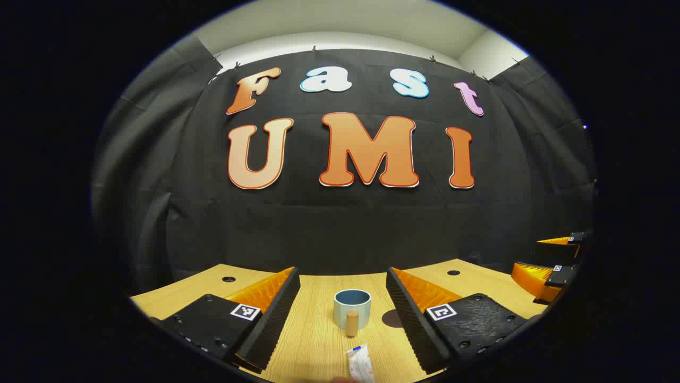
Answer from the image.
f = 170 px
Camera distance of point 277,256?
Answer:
0.679 m
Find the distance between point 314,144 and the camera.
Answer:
0.662 m
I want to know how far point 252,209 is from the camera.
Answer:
0.667 m
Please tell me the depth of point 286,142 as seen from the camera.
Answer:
0.660 m
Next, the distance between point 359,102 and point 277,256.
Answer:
0.866 m
